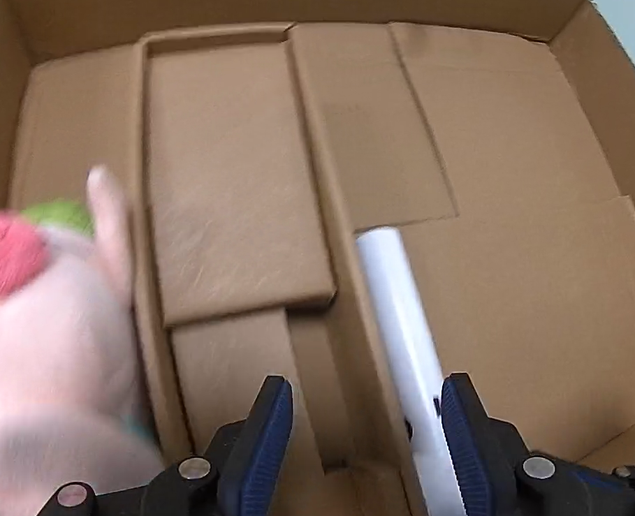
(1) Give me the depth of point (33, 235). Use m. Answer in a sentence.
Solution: In this image, the depth of point (33, 235) is roughly 0.125 m.
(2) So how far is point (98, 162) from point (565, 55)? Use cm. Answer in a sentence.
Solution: The distance separating point (98, 162) and point (565, 55) is roughly 37.8 cm.
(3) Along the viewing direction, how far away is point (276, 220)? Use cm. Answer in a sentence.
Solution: Measured from the camera, point (276, 220) is 19.4 cm away.
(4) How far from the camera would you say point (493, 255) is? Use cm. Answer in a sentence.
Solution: In this image, the depth of point (493, 255) is roughly 25.7 cm.
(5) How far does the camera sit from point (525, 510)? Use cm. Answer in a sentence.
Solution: The z-distance from the camera to point (525, 510) is 6.1 cm.
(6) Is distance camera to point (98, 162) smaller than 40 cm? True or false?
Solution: True.
